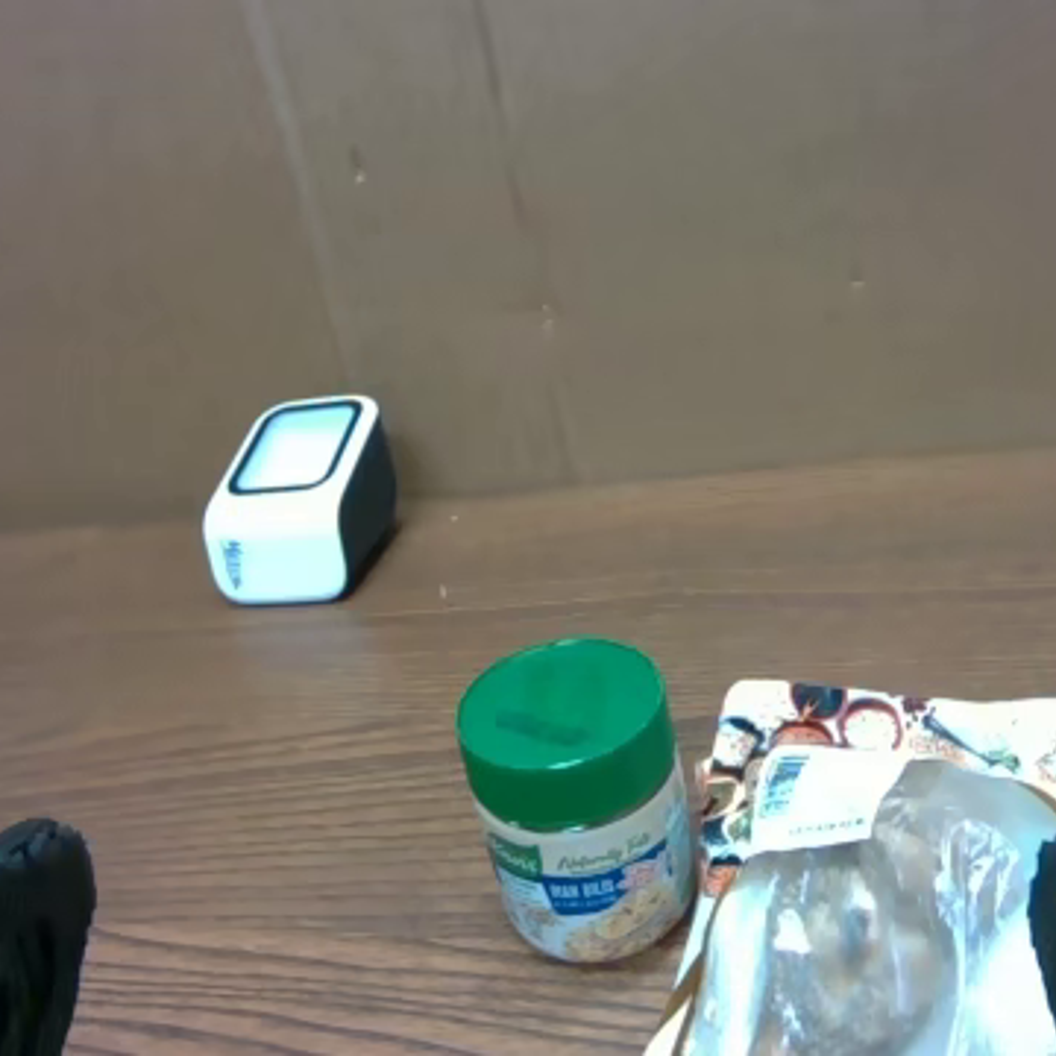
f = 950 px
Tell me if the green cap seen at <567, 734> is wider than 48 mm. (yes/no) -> Yes.
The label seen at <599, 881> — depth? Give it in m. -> Approximately 0.284 m.
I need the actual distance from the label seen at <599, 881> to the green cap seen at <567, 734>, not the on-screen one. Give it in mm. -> My estimate is 47 mm.
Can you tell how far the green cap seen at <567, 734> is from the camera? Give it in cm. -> Approximately 27.7 cm.
